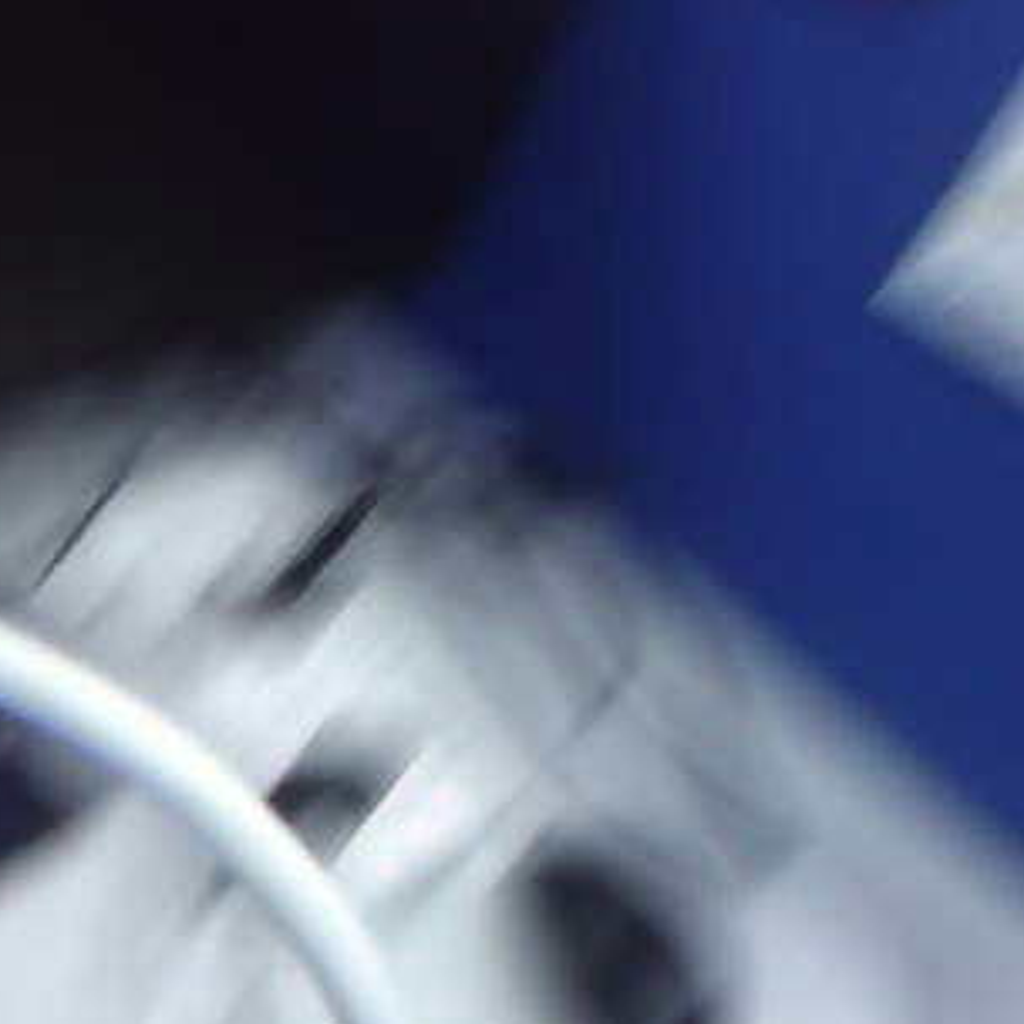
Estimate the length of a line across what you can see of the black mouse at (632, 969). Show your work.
Physical size ≈ 4.8 cm
Edges: (577, 1008), (688, 931)
Size in the image = √((688 - 577)² + (1008 - 931)²) = 135 px
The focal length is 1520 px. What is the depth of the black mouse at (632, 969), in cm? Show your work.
Distance = focal length × physical size / size in the image = 1520 × 4.8 / 135 = 54.0 cm
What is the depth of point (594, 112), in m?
0.776
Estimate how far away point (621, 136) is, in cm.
77.2
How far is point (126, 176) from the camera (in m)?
0.403
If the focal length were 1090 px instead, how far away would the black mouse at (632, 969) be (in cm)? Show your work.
Distance = focal length × physical size / size in the image = 1090 × 4.8 / 135 = 38.8 cm
